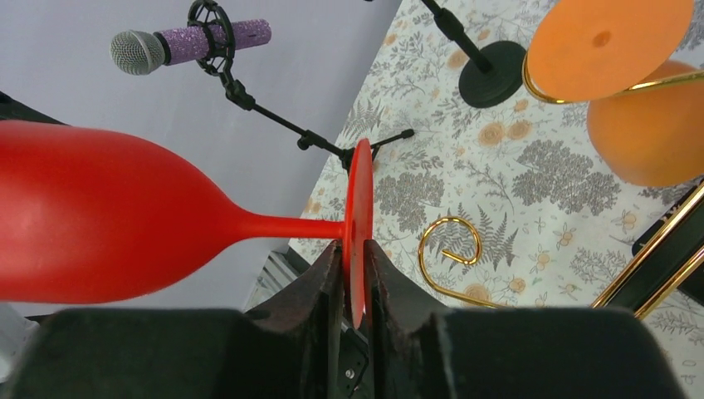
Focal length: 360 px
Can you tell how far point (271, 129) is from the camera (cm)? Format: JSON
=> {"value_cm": 77.7}
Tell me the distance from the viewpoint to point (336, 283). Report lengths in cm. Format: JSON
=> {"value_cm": 10.8}
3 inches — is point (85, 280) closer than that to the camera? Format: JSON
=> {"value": false}
